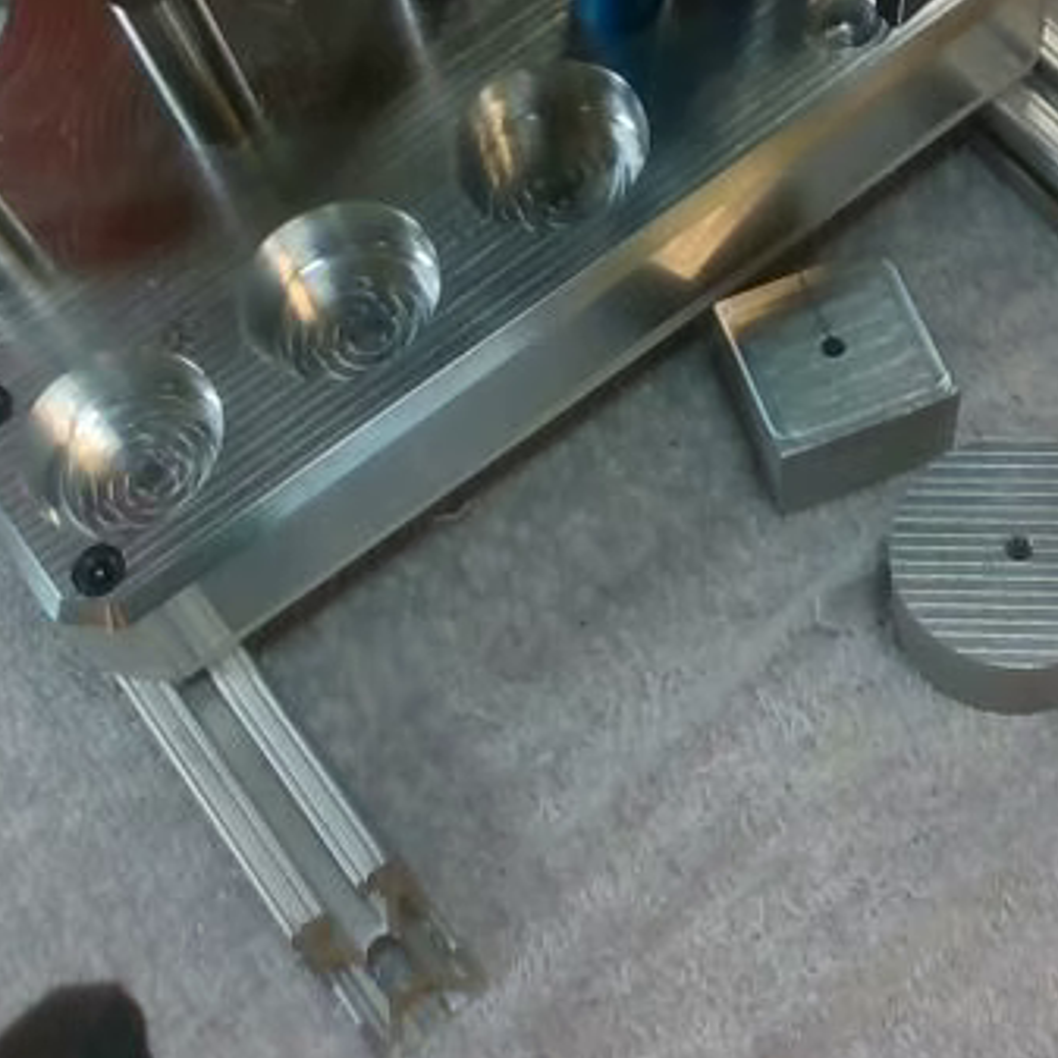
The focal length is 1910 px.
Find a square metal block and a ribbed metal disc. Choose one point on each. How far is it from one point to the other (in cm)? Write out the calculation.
Square metal block: at (836, 368), depth ≈ 39.2 cm
Ribbed metal disc: at (1015, 547), depth ≈ 37.3 cm
Offset in the image plane ≈ 4.9 cm
Depth offset = 39.2 - 37.3 = 1.9 cm
Distance = √(offset in the image plane² + depth offset²) = √(4.9² + 1.9²) = 5.3 cm
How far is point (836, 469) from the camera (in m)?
0.397
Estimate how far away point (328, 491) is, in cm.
37.3
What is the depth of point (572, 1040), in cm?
37.1
